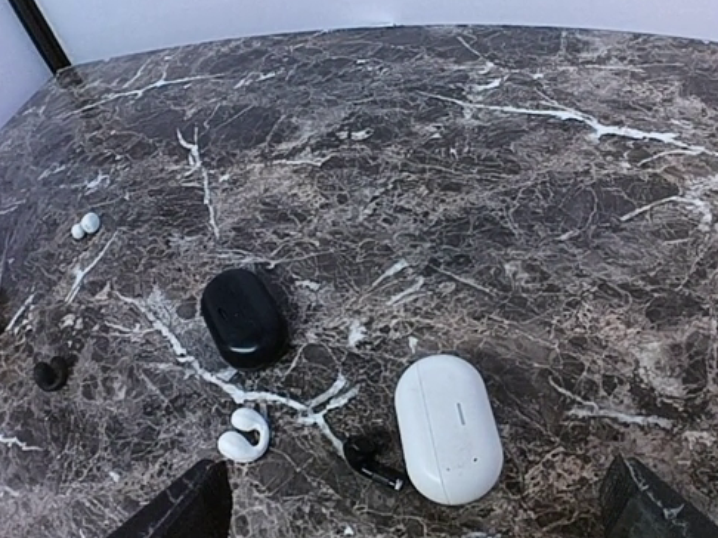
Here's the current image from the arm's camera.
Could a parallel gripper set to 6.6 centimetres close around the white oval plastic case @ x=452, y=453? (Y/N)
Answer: Y
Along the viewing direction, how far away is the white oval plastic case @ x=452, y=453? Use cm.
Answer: 18.5 centimetres
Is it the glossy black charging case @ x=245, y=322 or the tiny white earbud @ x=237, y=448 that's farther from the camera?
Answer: The glossy black charging case
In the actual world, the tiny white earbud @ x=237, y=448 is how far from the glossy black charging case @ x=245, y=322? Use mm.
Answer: 64 millimetres
